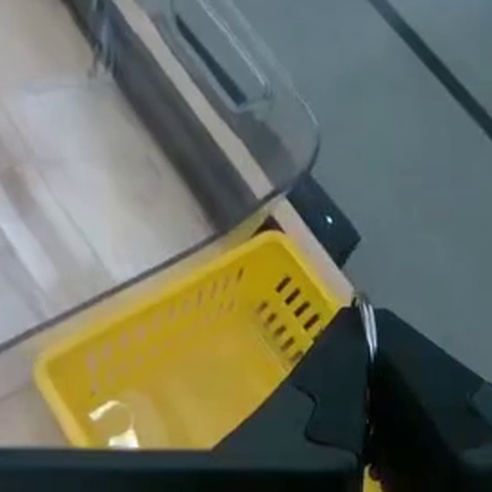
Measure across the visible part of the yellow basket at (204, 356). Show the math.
Physical size: about 11.2 cm
Opposite edges: (64, 429), (328, 293)
Apparent size = sqrt((328 - 64)^2 + (429 - 293)^2) = 297 px
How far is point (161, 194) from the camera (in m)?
0.306
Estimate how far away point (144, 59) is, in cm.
32.9
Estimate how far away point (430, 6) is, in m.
2.060
